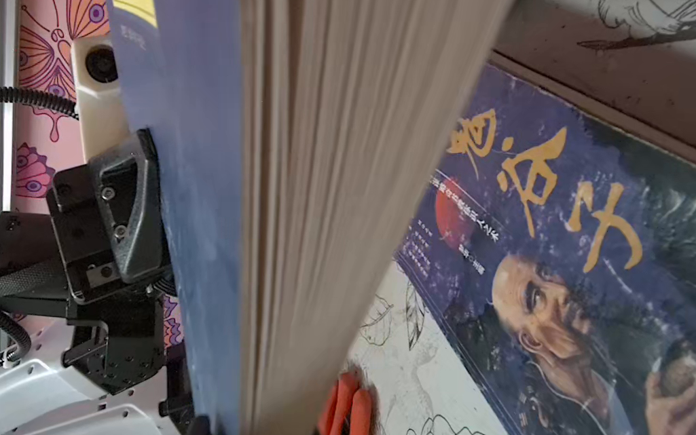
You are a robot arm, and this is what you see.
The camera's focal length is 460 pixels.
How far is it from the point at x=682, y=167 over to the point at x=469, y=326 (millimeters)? My estimate is 132 millimeters.
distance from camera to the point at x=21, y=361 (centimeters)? 33.7 centimeters from the camera.
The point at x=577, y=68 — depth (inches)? About 10.5 inches from the camera.
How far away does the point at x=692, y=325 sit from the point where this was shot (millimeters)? It's about 187 millimeters away.
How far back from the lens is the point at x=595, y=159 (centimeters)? About 21.1 centimeters from the camera.
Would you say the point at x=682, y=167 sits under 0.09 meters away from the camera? No.
